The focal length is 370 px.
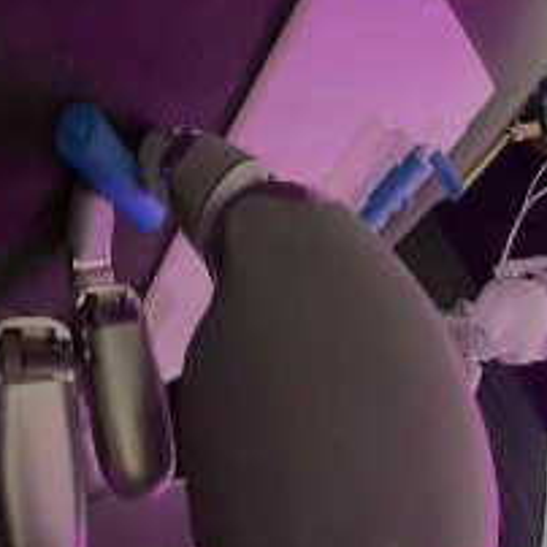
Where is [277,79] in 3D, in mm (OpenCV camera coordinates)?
(3, -58, 132)

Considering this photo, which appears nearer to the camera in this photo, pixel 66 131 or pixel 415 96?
pixel 66 131

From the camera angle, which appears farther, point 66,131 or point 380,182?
point 380,182

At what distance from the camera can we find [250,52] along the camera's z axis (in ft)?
0.39

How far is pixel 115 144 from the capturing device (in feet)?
0.33

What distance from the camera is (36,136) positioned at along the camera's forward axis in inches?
3.26

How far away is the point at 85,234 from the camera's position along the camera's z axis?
11.6 cm

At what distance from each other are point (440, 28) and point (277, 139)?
0.394 feet

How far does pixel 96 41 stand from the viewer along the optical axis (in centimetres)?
7.7

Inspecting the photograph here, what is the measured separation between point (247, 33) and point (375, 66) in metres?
0.09

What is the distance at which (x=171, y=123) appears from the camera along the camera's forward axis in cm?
11.8

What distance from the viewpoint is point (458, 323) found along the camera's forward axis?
0.48 meters

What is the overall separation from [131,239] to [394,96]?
0.17 metres

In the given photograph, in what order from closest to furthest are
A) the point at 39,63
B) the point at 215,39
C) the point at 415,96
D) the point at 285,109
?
the point at 39,63
the point at 215,39
the point at 285,109
the point at 415,96

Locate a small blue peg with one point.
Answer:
(106, 163)

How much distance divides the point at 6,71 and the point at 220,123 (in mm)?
83

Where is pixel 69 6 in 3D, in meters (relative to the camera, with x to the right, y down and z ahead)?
(-0.044, -0.050, 0.065)

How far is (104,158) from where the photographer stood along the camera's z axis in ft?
0.32
